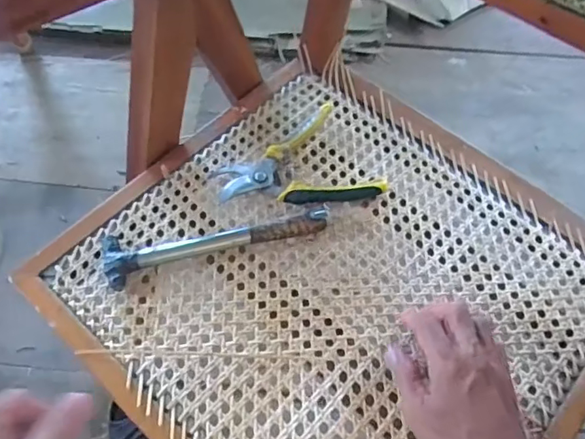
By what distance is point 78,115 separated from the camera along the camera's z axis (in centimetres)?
123.0

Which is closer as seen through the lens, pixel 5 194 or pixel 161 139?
pixel 161 139

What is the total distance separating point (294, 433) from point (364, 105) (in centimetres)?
40.2

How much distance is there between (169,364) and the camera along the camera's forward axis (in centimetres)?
48.7

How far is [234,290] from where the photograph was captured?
0.526 metres

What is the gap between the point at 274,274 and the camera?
1.761ft

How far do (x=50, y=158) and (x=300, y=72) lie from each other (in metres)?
0.704

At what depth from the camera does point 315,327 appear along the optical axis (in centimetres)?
51.0

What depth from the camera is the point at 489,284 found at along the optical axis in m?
0.541

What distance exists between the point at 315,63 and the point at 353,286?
1.027ft

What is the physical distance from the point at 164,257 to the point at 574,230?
44.1cm

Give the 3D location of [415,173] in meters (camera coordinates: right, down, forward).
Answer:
(0.143, -0.053, 0.611)

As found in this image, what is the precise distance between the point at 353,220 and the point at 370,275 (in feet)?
0.221

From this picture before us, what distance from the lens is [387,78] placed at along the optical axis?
130.8 cm

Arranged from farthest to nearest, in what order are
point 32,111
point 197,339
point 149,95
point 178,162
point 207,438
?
point 32,111, point 178,162, point 149,95, point 197,339, point 207,438

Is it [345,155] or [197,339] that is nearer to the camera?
[197,339]

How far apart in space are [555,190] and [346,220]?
710mm

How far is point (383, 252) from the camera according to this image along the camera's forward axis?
0.556 m

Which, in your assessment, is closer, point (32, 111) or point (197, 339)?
point (197, 339)

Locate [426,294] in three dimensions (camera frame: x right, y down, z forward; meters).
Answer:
(0.136, 0.076, 0.531)

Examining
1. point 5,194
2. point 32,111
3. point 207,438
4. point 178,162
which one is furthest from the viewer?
point 32,111

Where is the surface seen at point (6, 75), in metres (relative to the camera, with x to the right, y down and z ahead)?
(-0.706, -0.356, 1.285)

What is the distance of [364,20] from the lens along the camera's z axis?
1.388 metres
